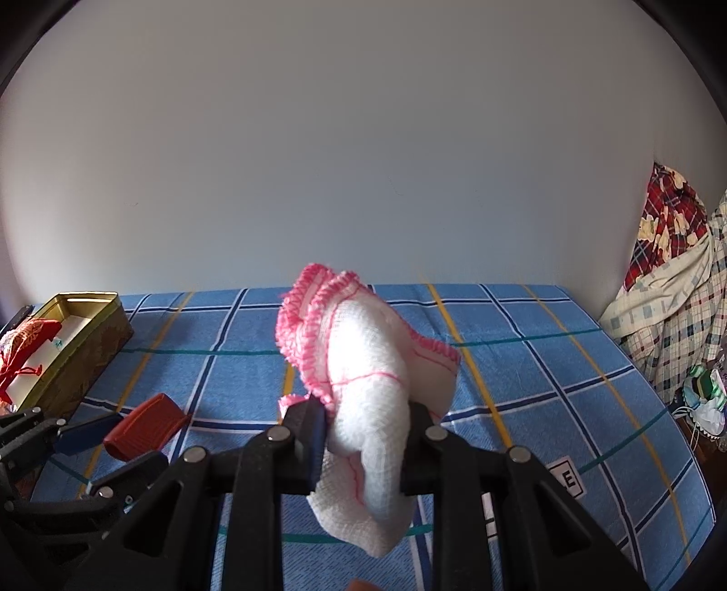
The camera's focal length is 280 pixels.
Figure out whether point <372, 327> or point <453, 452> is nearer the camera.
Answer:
Point <453, 452>.
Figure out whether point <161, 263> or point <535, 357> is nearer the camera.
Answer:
Point <535, 357>.
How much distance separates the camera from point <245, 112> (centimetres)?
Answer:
22.6 cm.
